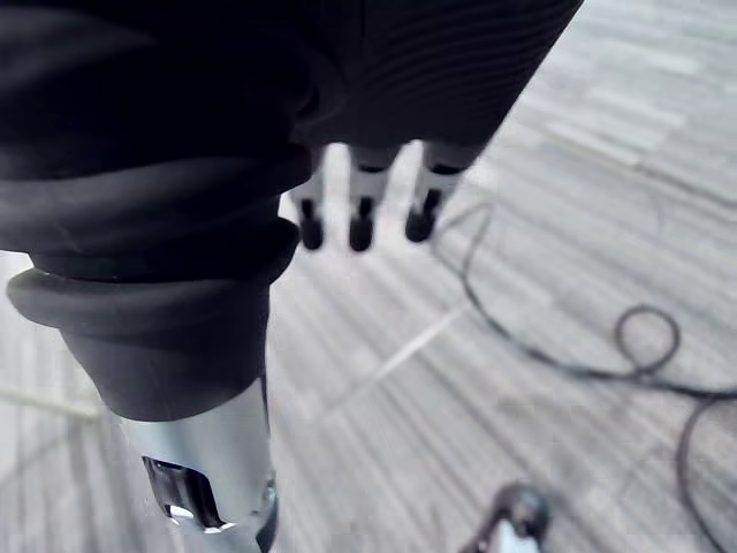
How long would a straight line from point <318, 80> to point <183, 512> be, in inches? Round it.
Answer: ~4 in.
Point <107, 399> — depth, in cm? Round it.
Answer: ~7 cm.
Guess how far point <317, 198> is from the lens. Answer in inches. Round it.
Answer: ~6 in.
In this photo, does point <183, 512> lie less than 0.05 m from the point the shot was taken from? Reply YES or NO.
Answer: NO.
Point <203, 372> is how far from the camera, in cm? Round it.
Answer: ~6 cm.
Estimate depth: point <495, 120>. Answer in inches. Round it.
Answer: ~4 in.
